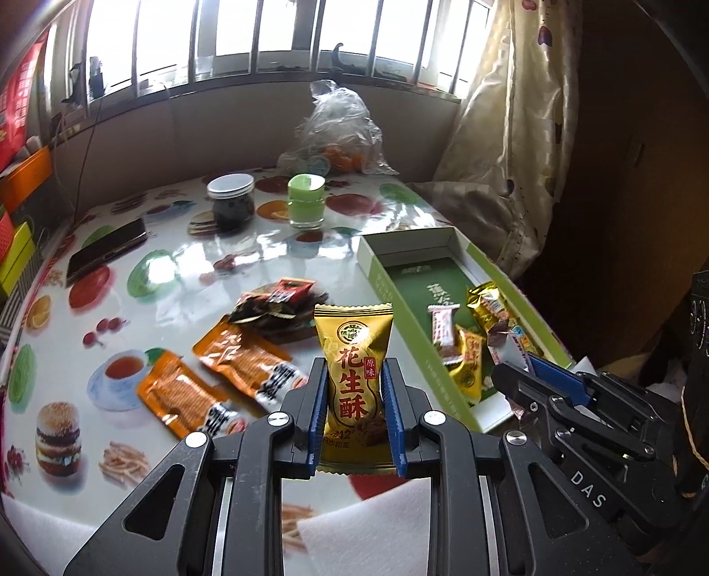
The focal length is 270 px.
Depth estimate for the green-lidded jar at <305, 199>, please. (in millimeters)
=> Approx. 346 mm
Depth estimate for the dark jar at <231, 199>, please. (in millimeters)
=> Approx. 339 mm
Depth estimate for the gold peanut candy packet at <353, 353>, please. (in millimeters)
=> Approx. 115 mm
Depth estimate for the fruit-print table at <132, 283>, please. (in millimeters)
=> Approx. 264 mm
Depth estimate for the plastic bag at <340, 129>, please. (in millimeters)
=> Approx. 447 mm
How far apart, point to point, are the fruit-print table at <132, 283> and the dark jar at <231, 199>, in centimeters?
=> Approx. 17.9 cm
